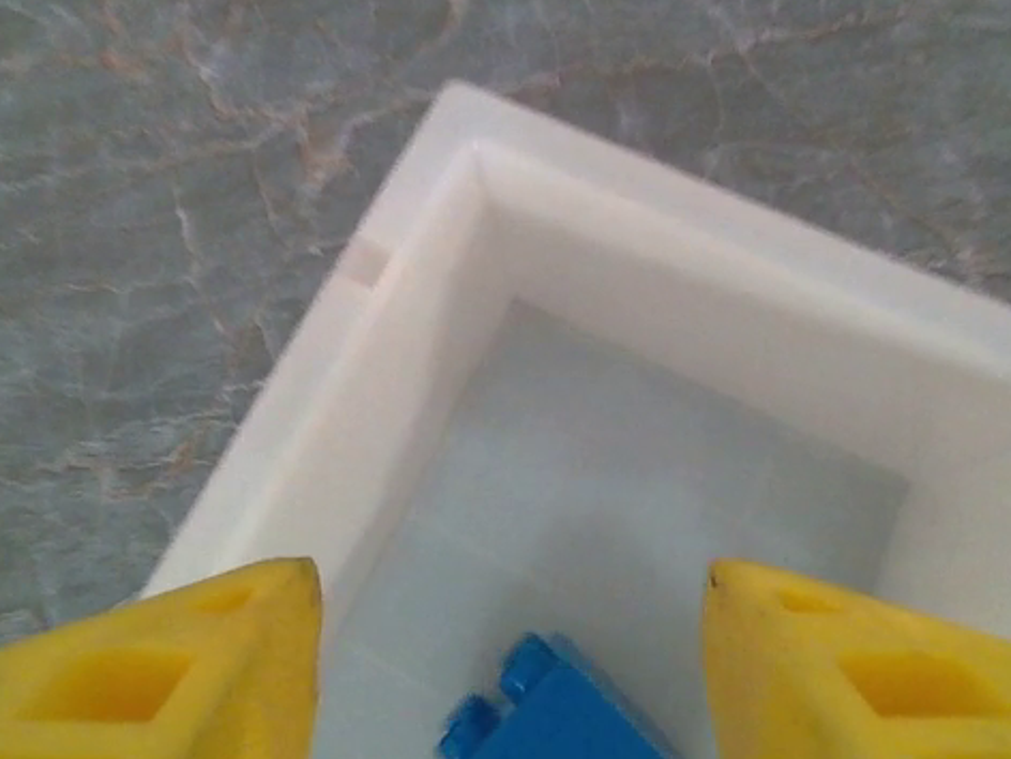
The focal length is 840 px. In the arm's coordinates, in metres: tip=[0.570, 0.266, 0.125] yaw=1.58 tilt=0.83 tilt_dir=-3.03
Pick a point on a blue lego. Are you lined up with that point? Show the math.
Blue lego: at (575, 740)
Where the gripper would land if it went straight down: (563, 604)
Error right in the image ≈ 0.004 m
Error up in the image ≈ -0.022 m
Image right, in the arm's axes = (cos(yaw), sin(yaw)) = (cos(1.58), sin(1.58)) = (-0.009, 1.000)
Image up, in the arm's axes = (-sin(yaw), cos(yaw)) = (-1.000, -0.009)
Move = error right × image right + error up × image up = 0.004 × (-0.009, 1.000) + (-0.022) × (-1.000, -0.009) = (0.022, 0.004) m
Target = tip + move = (0.570, 0.266) + (0.022, 0.004) = (0.592, 0.270) m
Length of the move = √(0.022² + 0.004²) = 0.022 m
Lined up (within 0.02 m)? 0.022 ≥ 0.02, so no
